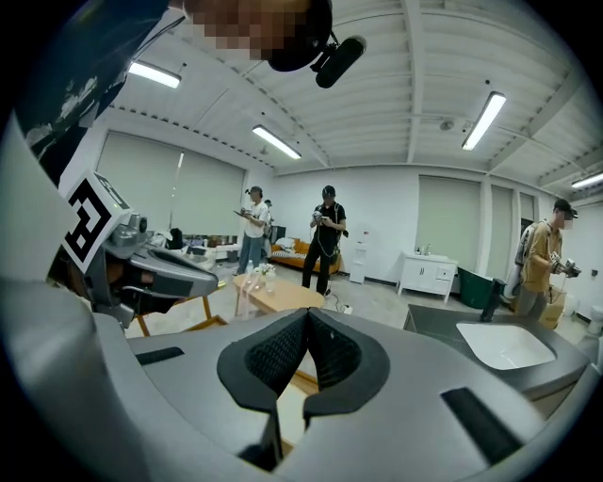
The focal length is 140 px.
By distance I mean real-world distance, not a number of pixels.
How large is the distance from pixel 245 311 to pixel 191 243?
245.5cm

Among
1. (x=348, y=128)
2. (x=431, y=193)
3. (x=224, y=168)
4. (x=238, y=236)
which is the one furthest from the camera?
(x=238, y=236)

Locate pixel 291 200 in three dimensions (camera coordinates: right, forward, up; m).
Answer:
(-0.471, 3.994, 1.169)

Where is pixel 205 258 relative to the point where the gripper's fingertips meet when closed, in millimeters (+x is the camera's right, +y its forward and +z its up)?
(-1547, 1790, -216)

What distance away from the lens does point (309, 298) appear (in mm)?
1170

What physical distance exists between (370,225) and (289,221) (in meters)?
2.20

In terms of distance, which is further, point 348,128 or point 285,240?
point 285,240

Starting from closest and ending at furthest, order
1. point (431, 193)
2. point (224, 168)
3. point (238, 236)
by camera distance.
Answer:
point (431, 193), point (224, 168), point (238, 236)

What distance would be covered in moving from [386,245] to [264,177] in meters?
3.77

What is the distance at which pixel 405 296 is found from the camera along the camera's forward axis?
87.54 inches

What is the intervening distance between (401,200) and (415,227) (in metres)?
0.62

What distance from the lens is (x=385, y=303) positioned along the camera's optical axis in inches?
77.83

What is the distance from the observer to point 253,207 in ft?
7.42

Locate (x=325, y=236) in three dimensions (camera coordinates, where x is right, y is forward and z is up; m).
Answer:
(0.241, 1.957, 0.055)

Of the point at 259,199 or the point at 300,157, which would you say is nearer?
the point at 259,199

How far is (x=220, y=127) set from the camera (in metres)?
2.08

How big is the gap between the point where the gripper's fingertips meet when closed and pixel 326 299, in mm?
2129

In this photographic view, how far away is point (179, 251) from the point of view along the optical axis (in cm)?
226.0

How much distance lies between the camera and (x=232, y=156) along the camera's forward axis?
3025 millimetres

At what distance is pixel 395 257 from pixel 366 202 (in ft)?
4.35

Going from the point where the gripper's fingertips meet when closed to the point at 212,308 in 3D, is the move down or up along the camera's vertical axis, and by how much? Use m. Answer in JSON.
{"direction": "down", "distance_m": 0.766}

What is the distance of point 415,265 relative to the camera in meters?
2.17

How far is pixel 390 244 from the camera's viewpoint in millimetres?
2757

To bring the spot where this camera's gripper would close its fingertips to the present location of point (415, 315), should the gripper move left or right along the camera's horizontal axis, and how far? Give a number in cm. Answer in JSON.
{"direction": "right", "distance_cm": 43.6}

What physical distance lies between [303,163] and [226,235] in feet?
9.42

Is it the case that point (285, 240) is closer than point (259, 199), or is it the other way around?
point (259, 199)

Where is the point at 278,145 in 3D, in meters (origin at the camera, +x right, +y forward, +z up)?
(-0.520, 2.207, 1.673)
